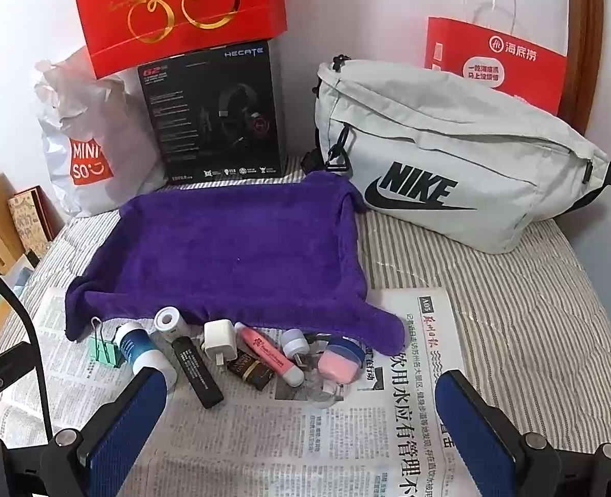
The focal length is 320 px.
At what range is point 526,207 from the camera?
0.983ft

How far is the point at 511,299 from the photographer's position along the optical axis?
1.021 feet

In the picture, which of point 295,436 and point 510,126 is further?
point 510,126

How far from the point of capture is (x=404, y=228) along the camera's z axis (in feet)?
1.35

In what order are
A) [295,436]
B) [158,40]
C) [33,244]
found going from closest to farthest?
1. [295,436]
2. [158,40]
3. [33,244]

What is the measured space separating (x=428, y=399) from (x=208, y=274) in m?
0.27

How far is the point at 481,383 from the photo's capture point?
243 millimetres

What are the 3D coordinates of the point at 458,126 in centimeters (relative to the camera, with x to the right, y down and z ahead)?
(18.5, -15.2, 33.5)

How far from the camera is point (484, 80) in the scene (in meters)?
0.37

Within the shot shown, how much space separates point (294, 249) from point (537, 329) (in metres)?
0.31

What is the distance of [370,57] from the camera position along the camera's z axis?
458 mm

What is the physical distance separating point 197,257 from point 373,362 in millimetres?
249

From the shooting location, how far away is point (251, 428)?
0.23 meters

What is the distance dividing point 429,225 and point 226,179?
1.121 feet

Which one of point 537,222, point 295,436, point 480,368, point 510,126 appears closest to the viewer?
point 295,436

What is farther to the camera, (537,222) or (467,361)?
(537,222)

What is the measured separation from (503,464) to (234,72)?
1.603ft

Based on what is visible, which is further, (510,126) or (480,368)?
(510,126)

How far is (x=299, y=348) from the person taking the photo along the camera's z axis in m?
0.27

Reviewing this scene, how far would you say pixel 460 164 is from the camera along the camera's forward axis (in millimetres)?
327

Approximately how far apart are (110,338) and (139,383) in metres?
0.28

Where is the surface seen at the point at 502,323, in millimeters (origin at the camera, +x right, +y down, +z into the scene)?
(214, 76, 289)

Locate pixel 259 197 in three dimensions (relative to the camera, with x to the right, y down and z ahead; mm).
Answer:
(-64, -73, 441)
